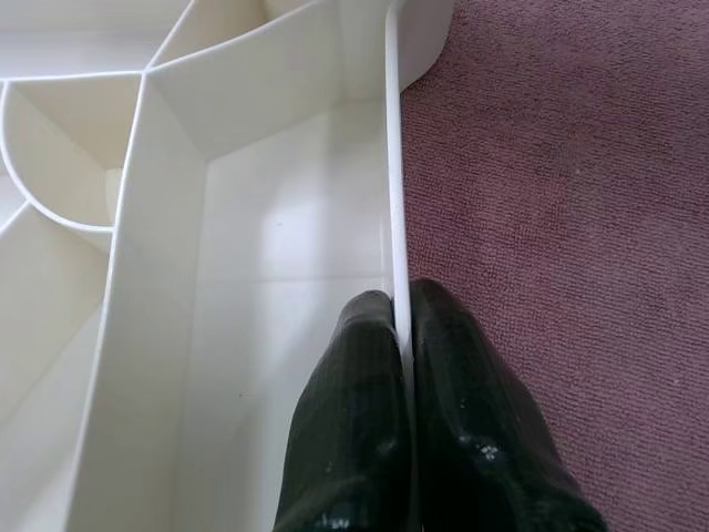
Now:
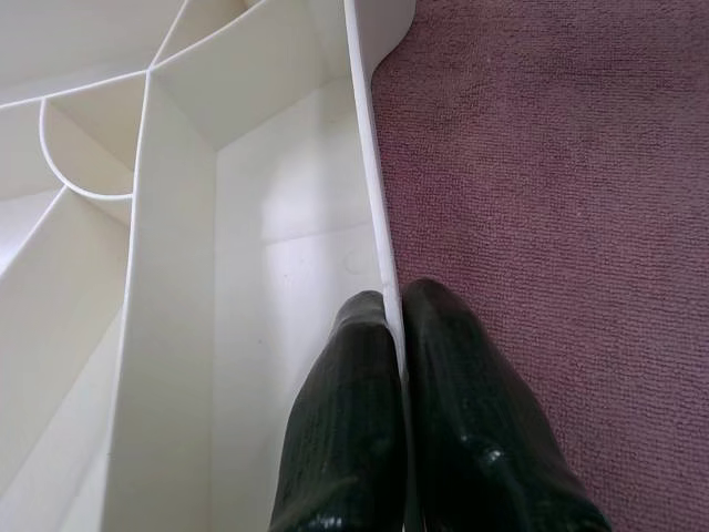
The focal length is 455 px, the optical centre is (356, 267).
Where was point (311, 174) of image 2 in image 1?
[331, 237]
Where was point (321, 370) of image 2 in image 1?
on the gripper
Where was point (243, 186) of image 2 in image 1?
[254, 239]
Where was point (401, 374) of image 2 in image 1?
on the gripper
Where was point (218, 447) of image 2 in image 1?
out of view
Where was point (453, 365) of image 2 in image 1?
on the gripper
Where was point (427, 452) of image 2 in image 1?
on the gripper
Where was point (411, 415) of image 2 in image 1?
on the gripper
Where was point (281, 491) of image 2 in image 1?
on the gripper
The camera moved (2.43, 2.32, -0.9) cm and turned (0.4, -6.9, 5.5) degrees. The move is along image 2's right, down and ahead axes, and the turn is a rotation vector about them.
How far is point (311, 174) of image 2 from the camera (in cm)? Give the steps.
Same point in image 1: (331, 237)
Lens distortion: small
Without the rotation = (331, 237) rotated by (-0.4, 6.9, -5.5) degrees = (383, 240)
Disparity in x = 383 - 311 = 72 px
Pixels from centre = 383 - 356 = 27 px
Depth = (focal length * move right - pixels from centre * move ahead) / disparity = (455 * 2.43 - 27 * (-0.9)) / 72 = (1105.65 - (-24.3)) / 72 = 1129.95 / 72 = 15.7 cm
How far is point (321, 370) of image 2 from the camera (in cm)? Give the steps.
Same point in image 1: it moves with the camera, so can't triangulate
Depth by eye: about 6.8 cm
